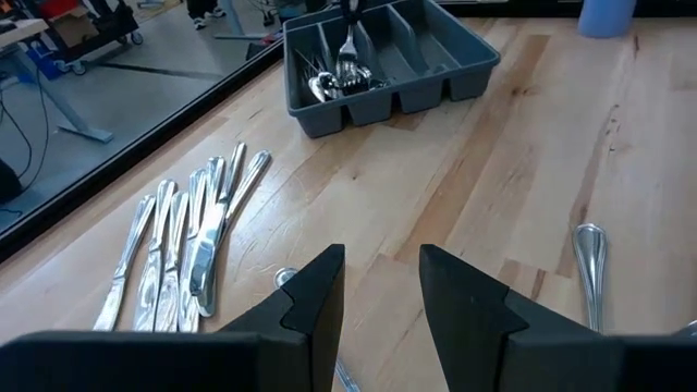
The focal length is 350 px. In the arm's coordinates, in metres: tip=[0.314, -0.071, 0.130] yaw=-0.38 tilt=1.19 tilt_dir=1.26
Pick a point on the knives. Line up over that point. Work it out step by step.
Knives: pixel (186, 245)
Going straight down, the gripper lands: below the picture
Gap right in the picture ≈ -0.189 m
Gap up in the picture ≈ 0.143 m
Picture right, in the arm's axes = (cos(yaw), sin(yaw)) = (cos(-0.38), sin(-0.38)) = (0.929, -0.371)
Picture up, in the arm's axes = (-sin(yaw), cos(yaw)) = (0.371, 0.929)
Move = gap right × picture right + gap up × picture up = -0.189 × (0.929, -0.371) + 0.143 × (0.371, 0.929) = (-0.123, 0.203) m
New position = tip + move = (0.314, -0.071) + (-0.123, 0.203) = (0.191, 0.132) m
Distance to move = √((-0.123)² + 0.203²) = 0.237 m
Lined up to begin with (within 0.02 m)? 0.237 ≥ 0.02, so no
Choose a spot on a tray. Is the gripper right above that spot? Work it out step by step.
Tray: pixel (436, 81)
Going straight down, the gripper lands: below the picture
Gap right in the picture ≈ 0.066 m
Gap up in the picture ≈ 0.298 m
Picture right, in the arm's axes = (cos(yaw), sin(yaw)) = (cos(-0.38), sin(-0.38)) = (0.929, -0.371)
Picture up, in the arm's axes = (-sin(yaw), cos(yaw)) = (0.371, 0.929)
Move = gap right × picture right + gap up × picture up = 0.066 × (0.929, -0.371) + 0.298 × (0.371, 0.929) = (0.172, 0.252) m
New position = tip + move = (0.314, -0.071) + (0.172, 0.252) = (0.486, 0.181) m
Distance to move = √(0.172² + 0.252²) = 0.305 m
Lined up (within 0.02 m)? 0.305 ≥ 0.02, so no
